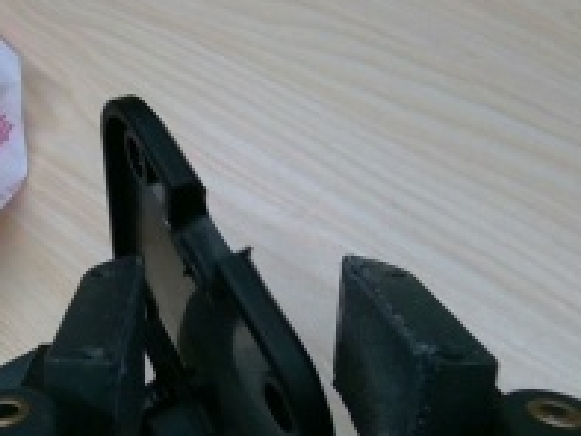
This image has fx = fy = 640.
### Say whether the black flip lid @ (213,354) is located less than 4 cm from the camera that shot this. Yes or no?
no

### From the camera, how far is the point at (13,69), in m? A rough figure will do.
0.29 m

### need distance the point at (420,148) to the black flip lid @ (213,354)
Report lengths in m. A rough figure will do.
0.20 m

